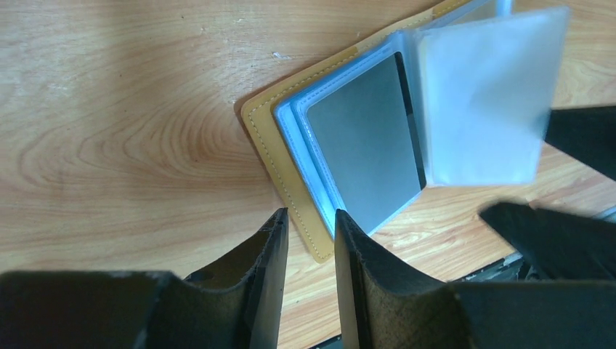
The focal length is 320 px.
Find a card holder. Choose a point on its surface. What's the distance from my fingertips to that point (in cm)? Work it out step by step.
Where the fingertips would meet: pixel (310, 214), depth ≈ 14.9 cm
Card holder: pixel (360, 137), depth ≈ 14.7 cm
Ahead = object depth - fingertip depth = 14.7 - 14.9 = -0.2 cm
Right of the fingertips ≈ 2.3 cm
Down from the fingertips ≈ -3.6 cm
Straight-line distance = sqrt(ahead^2 + right^2 + down^2) = sqrt((-0.2)^2 + 2.3^2 + (-3.6)^2) = 4.3 cm
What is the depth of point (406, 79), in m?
0.15
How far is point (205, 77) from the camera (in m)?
0.12
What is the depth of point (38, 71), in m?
0.09
